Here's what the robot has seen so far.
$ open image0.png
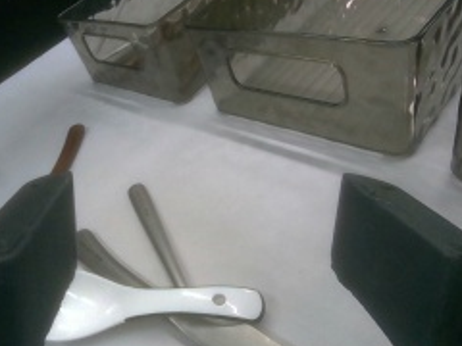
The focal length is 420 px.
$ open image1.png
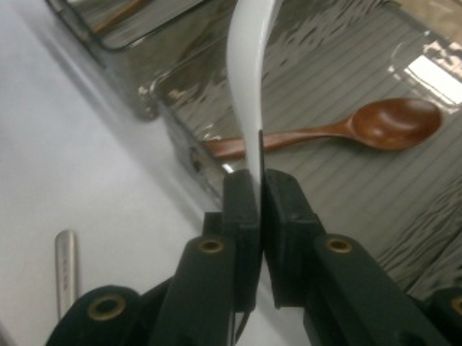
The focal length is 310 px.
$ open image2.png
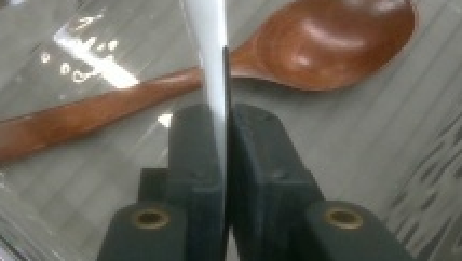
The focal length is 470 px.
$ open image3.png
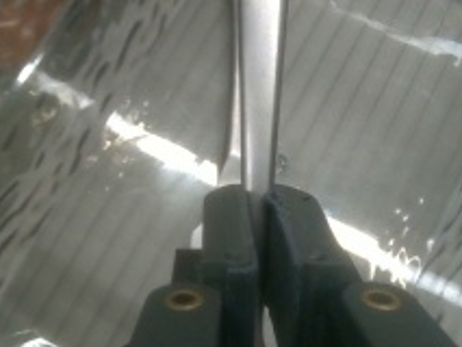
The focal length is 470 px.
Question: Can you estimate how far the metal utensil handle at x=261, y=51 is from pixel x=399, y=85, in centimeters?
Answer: 15.7

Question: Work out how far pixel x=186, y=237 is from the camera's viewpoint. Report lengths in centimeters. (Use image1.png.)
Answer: 21.0

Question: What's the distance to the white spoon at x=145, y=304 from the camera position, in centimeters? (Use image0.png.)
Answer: 20.8

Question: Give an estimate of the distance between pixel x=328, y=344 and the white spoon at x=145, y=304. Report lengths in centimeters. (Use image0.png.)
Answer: 8.7

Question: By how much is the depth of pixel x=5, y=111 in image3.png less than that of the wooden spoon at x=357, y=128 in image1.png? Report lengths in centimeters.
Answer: 9.4

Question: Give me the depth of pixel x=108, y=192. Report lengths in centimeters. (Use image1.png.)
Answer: 22.2

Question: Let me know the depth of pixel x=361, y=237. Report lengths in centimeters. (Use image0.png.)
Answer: 9.9

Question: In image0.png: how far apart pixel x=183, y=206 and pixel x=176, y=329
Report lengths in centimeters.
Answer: 8.5

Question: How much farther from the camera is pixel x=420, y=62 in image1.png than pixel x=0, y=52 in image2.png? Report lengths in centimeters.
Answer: 10.1

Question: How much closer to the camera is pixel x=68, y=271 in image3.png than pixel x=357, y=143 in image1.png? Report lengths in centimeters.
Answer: 4.5

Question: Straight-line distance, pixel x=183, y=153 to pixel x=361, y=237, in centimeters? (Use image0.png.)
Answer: 22.7

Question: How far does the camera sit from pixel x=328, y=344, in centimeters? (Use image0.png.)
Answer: 19.2

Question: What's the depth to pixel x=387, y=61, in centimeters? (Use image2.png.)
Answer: 19.1

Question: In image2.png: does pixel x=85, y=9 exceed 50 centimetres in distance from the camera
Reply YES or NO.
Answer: NO

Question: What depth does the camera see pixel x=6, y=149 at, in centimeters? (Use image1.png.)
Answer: 23.3

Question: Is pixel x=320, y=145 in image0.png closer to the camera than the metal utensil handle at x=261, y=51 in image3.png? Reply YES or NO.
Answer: NO

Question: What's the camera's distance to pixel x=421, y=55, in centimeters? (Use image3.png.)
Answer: 22.5

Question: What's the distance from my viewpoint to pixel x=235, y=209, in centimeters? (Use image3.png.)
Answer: 8.4

